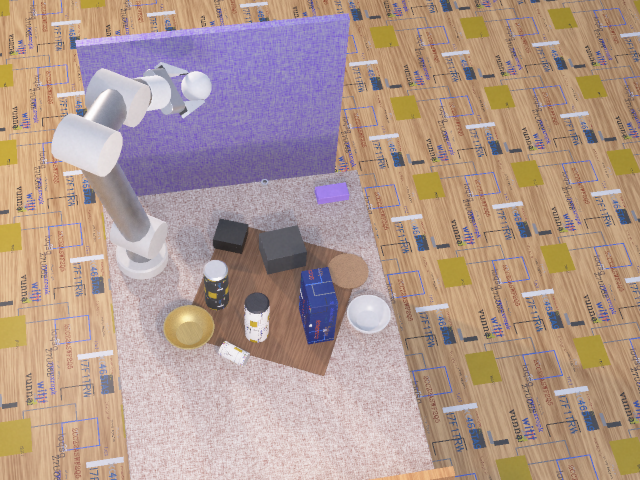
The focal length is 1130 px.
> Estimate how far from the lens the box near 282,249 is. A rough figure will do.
Roughly 2.6 m.
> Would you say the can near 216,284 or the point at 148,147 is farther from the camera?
The point at 148,147.
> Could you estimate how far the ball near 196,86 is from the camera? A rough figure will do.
Roughly 2.5 m.
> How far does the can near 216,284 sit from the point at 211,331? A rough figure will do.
Roughly 0.1 m.
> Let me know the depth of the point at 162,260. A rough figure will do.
Roughly 2.6 m.
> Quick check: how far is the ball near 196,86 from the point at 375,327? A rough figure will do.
Roughly 0.7 m.
